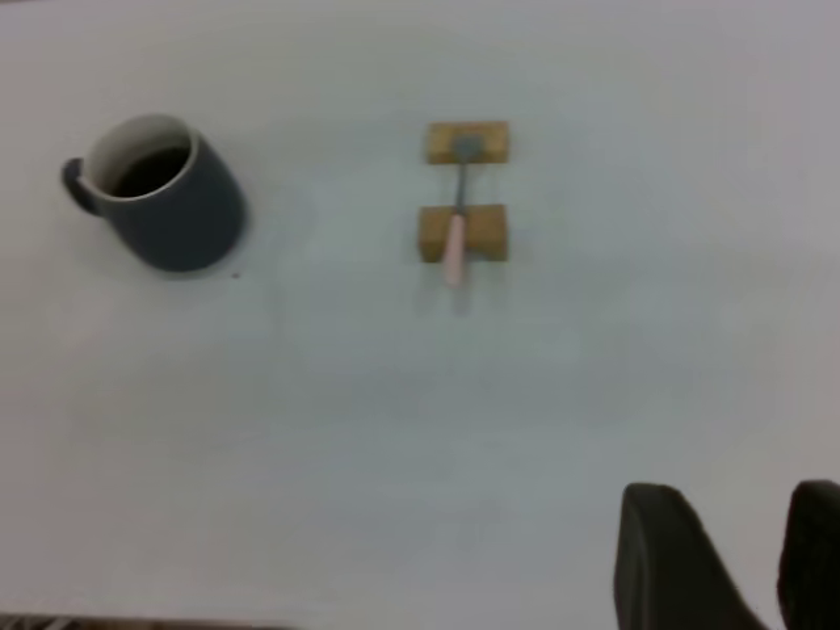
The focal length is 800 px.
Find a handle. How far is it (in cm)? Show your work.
Location: (71, 171)
Opposite edges: (68, 160), (84, 210)
Apparent size = √((84 − 68)² + (210 − 160)²) = 52 px
True size ≈ 3.6 cm
Depth = focal length × true size / apparent size = 800 × 3.6 / 52 = 55.4 cm
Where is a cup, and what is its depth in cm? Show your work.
Location: (152, 177)
Opposite edges: (119, 235), (209, 145)
Apparent size = √((209 − 119)² + (235 − 145)²) = 127 px
True size ≈ 8.7 cm
Depth = focal length × true size / apparent size = 800 × 8.7 / 127 = 54.8 cm
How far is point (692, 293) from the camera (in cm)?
51.3
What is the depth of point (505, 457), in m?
0.483
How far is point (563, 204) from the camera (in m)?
0.559
